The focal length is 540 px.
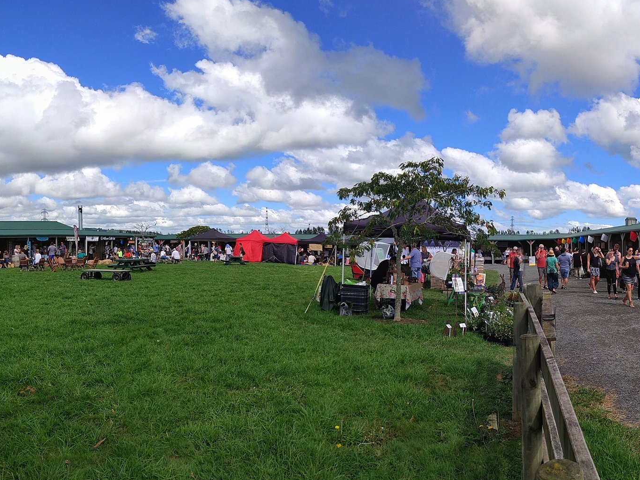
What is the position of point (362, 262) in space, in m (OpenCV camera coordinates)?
(1.15, 0.58, 14.13)

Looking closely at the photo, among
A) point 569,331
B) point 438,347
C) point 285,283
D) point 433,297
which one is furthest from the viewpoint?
point 285,283

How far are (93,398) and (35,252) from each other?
36902mm

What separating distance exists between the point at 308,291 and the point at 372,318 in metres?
5.16

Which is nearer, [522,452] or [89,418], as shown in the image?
[522,452]

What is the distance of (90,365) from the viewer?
7067mm

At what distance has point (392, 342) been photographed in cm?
907

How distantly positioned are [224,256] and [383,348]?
104 feet

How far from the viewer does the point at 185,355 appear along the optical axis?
758 cm

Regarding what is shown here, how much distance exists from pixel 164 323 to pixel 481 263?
675 inches

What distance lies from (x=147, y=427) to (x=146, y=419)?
0.67ft

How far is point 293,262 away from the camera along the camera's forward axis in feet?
129

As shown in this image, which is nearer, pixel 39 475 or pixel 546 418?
pixel 546 418

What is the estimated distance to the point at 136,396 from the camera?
5.90m

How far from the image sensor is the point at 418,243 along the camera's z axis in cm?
1764

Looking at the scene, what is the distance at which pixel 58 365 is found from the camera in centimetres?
700

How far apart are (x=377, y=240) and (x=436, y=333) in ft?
11.2

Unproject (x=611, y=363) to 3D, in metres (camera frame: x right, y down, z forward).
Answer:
(4.29, 1.82, 7.67)

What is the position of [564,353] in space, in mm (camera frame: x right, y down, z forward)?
(4004, 1848, 8566)

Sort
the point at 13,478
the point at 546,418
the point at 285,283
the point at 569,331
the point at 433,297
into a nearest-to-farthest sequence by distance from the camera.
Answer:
the point at 546,418
the point at 13,478
the point at 569,331
the point at 433,297
the point at 285,283

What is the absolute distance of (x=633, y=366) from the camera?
744 centimetres

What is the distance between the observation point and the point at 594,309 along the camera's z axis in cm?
1357

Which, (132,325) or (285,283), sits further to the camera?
(285,283)
